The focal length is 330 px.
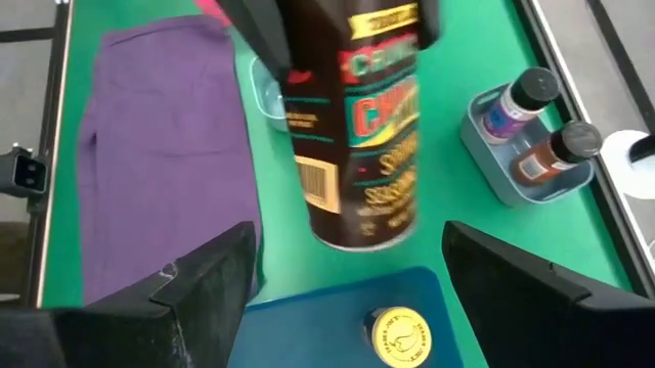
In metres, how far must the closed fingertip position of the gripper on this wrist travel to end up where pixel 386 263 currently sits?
0.326

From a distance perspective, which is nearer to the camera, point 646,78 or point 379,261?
point 379,261

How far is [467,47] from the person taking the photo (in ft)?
1.705

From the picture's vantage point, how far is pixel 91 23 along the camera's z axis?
1.735ft

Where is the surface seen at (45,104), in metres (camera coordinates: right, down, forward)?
(-0.414, -0.115, 0.485)

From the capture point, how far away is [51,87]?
0.493 meters

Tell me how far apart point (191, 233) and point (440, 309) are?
0.313 meters

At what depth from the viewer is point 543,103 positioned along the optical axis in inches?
14.40

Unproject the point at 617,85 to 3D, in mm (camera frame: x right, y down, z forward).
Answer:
(1315, -439, 1484)

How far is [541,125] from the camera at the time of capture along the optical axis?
0.438m

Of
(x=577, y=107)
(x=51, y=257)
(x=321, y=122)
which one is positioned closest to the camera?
(x=321, y=122)

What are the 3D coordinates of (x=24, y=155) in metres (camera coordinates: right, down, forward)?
(-0.384, -0.034, 0.417)

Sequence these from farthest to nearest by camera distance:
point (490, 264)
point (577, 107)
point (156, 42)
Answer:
1. point (156, 42)
2. point (577, 107)
3. point (490, 264)

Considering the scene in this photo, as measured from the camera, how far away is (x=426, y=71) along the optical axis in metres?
0.506

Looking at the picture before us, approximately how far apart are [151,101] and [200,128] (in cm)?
8.6

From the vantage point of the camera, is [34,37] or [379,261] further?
[34,37]

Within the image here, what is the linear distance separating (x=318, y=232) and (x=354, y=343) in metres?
0.293

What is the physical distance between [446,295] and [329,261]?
0.150 m

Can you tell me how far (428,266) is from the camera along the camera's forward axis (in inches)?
16.45

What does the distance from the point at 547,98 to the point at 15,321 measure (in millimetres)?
440

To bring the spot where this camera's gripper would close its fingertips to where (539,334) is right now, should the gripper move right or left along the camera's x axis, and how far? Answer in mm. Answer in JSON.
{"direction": "right", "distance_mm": 35}

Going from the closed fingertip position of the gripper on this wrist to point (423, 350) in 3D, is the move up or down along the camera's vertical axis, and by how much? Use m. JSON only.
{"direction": "down", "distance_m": 0.127}

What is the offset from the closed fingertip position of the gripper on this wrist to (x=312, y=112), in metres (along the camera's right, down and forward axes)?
(-0.015, -0.043, 0.010)

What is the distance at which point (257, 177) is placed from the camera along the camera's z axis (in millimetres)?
450

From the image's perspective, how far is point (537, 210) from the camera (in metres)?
0.440

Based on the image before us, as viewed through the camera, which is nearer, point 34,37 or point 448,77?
point 448,77

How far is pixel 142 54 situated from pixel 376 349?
0.513m
